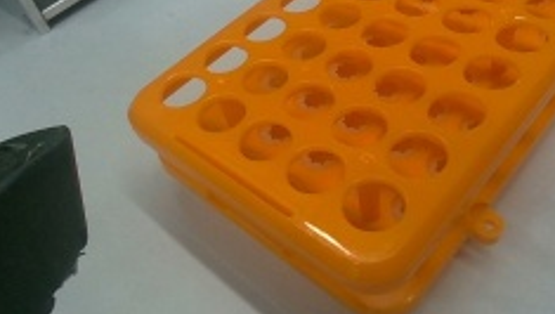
Query: Point to an orange tube rack. Format: JSON
Result: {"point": [414, 86]}
Query: Find the depth of the spot at pixel x=48, y=305. Use mm. Format: JSON
Result: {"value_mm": 80}
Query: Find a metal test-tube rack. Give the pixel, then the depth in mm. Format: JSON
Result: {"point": null, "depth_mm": null}
Query: Distance of the spot at pixel x=116, y=142 relative to the spot at pixel x=298, y=206? Use mm. Format: JSON
Result: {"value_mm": 137}
